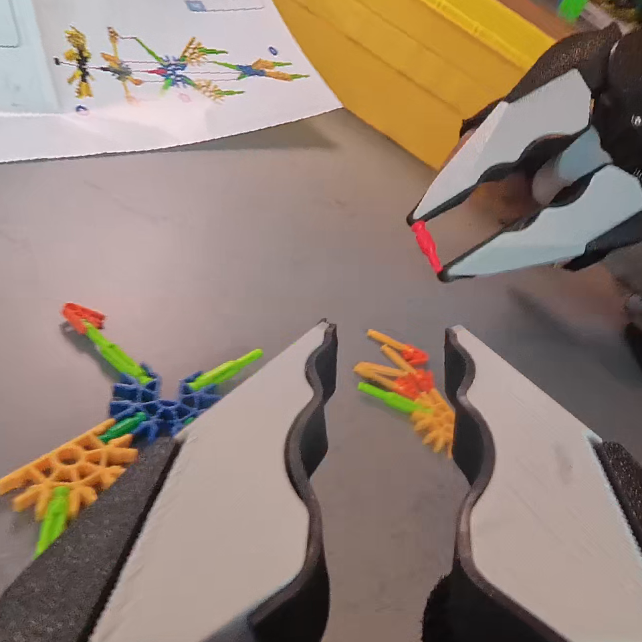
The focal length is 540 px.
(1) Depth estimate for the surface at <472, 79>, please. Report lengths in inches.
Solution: 16.5 inches
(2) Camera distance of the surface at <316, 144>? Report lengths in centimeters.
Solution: 42.0 centimeters
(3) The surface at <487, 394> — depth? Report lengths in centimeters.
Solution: 10.2 centimeters
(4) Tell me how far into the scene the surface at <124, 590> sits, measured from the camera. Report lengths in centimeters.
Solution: 7.0 centimeters
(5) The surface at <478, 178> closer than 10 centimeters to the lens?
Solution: nope
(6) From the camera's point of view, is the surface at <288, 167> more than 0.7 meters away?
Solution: nope
